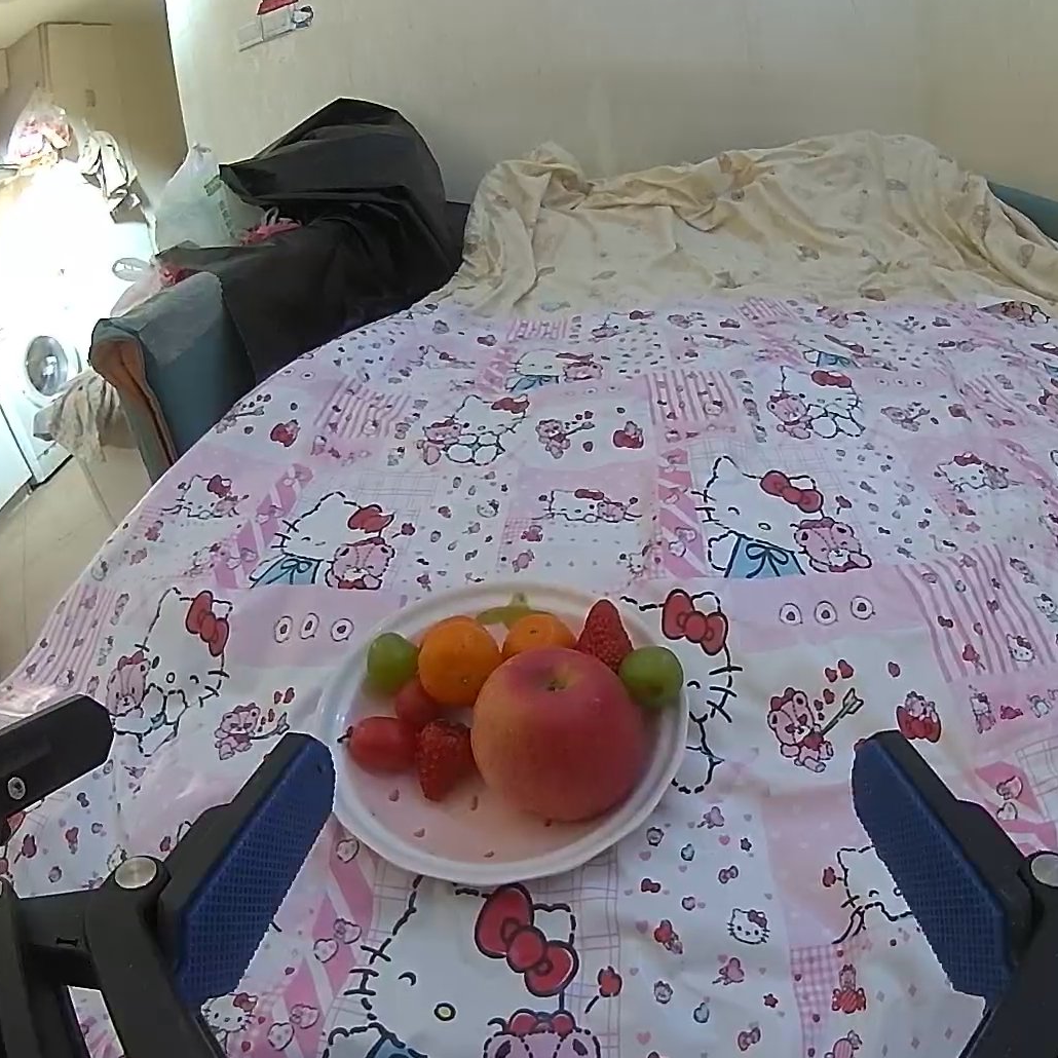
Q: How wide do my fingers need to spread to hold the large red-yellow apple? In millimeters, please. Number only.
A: 83
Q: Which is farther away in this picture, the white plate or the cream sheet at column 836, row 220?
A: cream sheet
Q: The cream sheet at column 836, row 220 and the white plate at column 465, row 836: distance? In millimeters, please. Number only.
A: 1373
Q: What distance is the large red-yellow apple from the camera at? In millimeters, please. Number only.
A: 264
